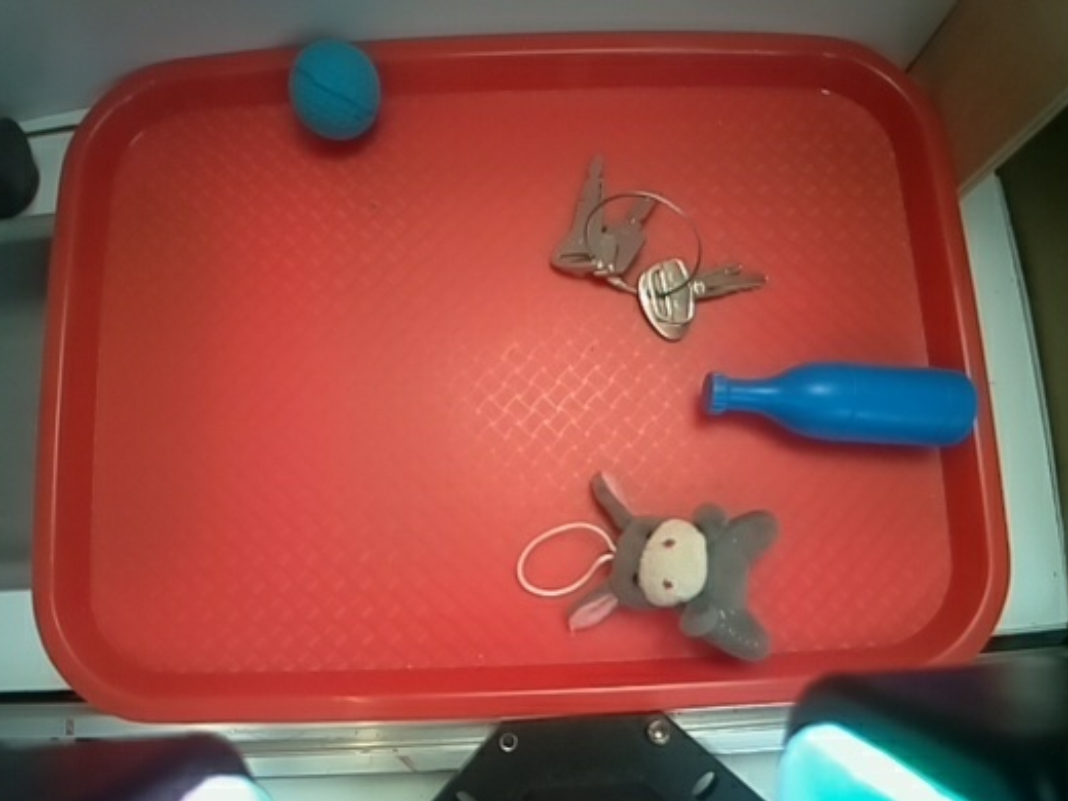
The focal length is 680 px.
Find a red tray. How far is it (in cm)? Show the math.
Position in the image: (526, 678)
Edges: (41, 397), (981, 356)
Span in the image = √((981 - 41)² + (397 - 356)²) = 941 px
Physical span ≈ 42.1 cm
Depth = focal length × physical span / span in the image = 680 × 42.1 / 941 = 30.4 cm
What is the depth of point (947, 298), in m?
0.302
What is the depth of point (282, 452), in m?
0.301
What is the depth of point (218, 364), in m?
0.304
